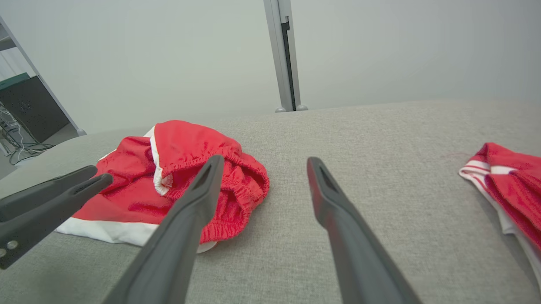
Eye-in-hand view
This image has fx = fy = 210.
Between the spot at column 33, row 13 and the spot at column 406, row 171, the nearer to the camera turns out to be the spot at column 406, row 171.
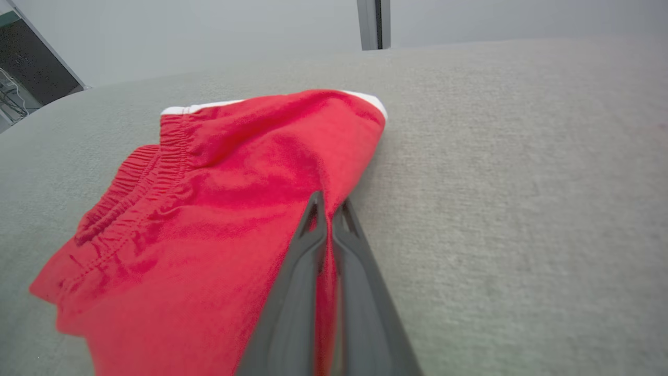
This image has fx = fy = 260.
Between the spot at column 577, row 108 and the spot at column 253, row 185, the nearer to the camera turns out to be the spot at column 253, row 185.
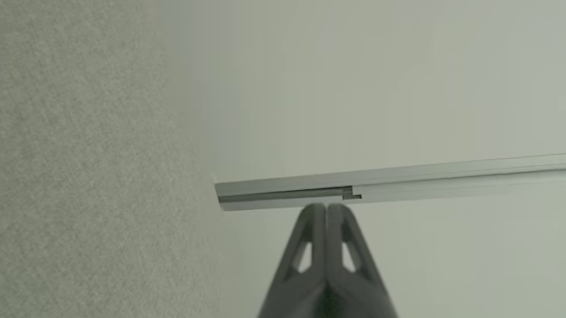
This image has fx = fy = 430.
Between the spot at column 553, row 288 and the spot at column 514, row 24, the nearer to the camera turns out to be the spot at column 514, row 24.
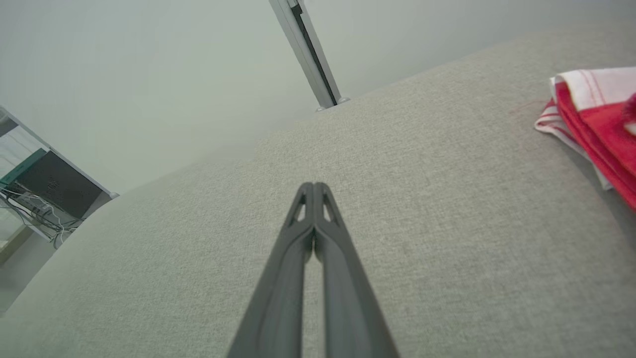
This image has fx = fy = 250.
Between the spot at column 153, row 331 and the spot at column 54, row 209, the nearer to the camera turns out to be the spot at column 153, row 331.
